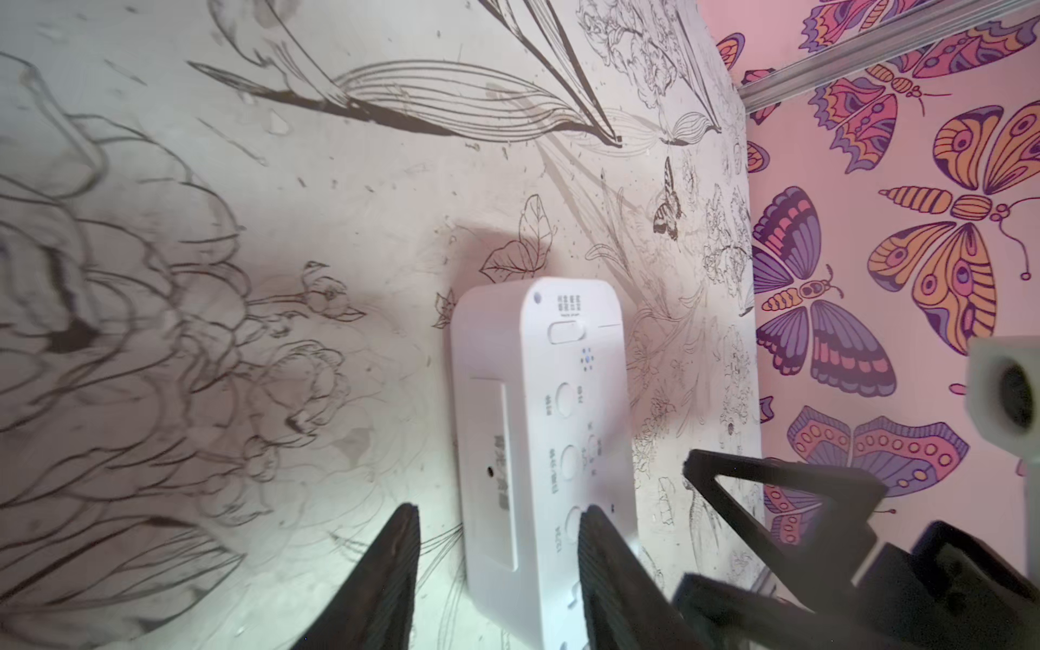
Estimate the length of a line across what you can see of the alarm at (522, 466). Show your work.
Actual size ~ 8.3 cm
Opposite edges: (456, 471), (632, 458)
Apparent size = sqrt((632 - 456)**2 + (471 - 458)**2) = 176 px
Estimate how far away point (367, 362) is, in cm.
13.6
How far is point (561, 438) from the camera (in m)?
0.140
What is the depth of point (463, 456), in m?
0.150
